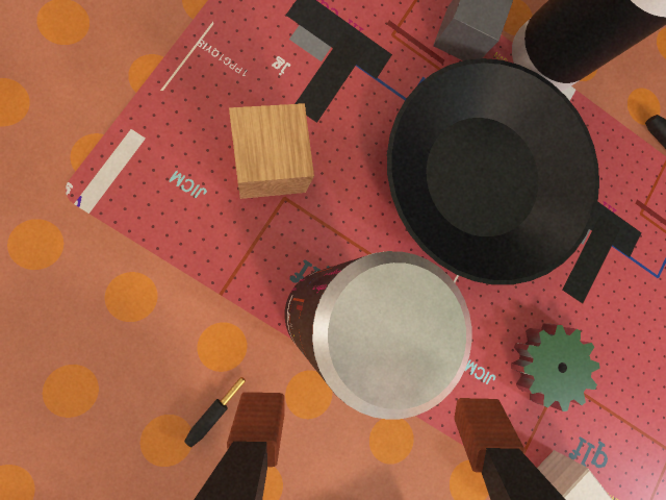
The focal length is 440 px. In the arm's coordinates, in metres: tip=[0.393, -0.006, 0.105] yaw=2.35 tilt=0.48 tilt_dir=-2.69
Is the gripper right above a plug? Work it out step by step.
Plug: pixel (211, 416)
Where the gripper would land: (353, 389)
Error right in the picture ≈ -0.051 m
Error up in the picture ≈ -0.041 m
Picture right, in the arm's axes = (cos(yaw), sin(yaw)) = (cos(2.35), sin(2.35)) = (-0.703, 0.711)
Picture up, in the arm's axes = (-sin(yaw), cos(yaw)) = (-0.711, -0.703)
Move = error right * picture right + error up * picture up = -0.051 * (-0.703, 0.711) + (-0.041) * (-0.711, -0.703) = (0.065, -0.007) m
New position = tip + move = (0.393, -0.006) + (0.065, -0.007) = (0.458, -0.013) m
Length of the move = sqrt(0.065^2 + (-0.007)^2) = 0.065 m
Lined up (within 0.02 m)? 0.065 >= 0.02, so no
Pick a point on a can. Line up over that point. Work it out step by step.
Can: pixel (383, 332)
Where the gripper would land: (353, 389)
Error right in the picture ≈ 0.009 m
Error up in the picture ≈ 0.016 m
Picture right, in the arm's axes = (cos(yaw), sin(yaw)) = (cos(2.35), sin(2.35)) = (-0.703, 0.711)
Picture up, in the arm's axes = (-sin(yaw), cos(yaw)) = (-0.711, -0.703)
Move = error right * picture right + error up * picture up = 0.009 * (-0.703, 0.711) + 0.016 * (-0.711, -0.703) = (-0.018, -0.005) m
New position = tip + move = (0.393, -0.006) + (-0.018, -0.005) = (0.375, -0.011) m
Length of the move = sqrt((-0.018)^2 + (-0.005)^2) = 0.019 m
Lined up before moving (within 0.02 m)? 0.019 < 0.02, so yes
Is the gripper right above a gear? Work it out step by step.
Gear: pixel (555, 366)
Where the gripper would land: (353, 389)
Error right in the picture ≈ 0.157 m
Error up in the picture ≈ -0.013 m (as if seen from straight overhead; perspective puts the point's pixel above the landing spot)
Picture right, in the arm's axes = (cos(yaw), sin(yaw)) = (cos(2.35), sin(2.35)) = (-0.703, 0.711)
Picture up, in the arm's axes = (-sin(yaw), cos(yaw)) = (-0.711, -0.703)
Move = error right * picture right + error up * picture up = 0.157 * (-0.703, 0.711) + (-0.013) * (-0.711, -0.703) = (-0.101, 0.121) m
New position = tip + move = (0.393, -0.006) + (-0.101, 0.121) = (0.292, 0.115) m
Length of the move = sqrt((-0.101)^2 + 0.121^2) = 0.158 m
Lined up (within 0.02 m)? 0.158 >= 0.02, so no
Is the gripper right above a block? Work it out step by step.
Block: pixel (571, 478)
Where the gripper would land: (353, 389)
Error right in the picture ≈ 0.157 m
Error up in the picture ≈ -0.075 m
Picture right, in the arm's axes = (cos(yaw), sin(yaw)) = (cos(2.35), sin(2.35)) = (-0.703, 0.711)
Picture up, in the arm's axes = (-sin(yaw), cos(yaw)) = (-0.711, -0.703)
Move = error right * picture right + error up * picture up = 0.157 * (-0.703, 0.711) + (-0.075) * (-0.711, -0.703) = (-0.057, 0.164) m
New position = tip + move = (0.393, -0.006) + (-0.057, 0.164) = (0.336, 0.158) m
Length of the move = sqrt((-0.057)^2 + 0.164^2) = 0.174 m
Lined up (within 0.02 m)? 0.174 >= 0.02, so no
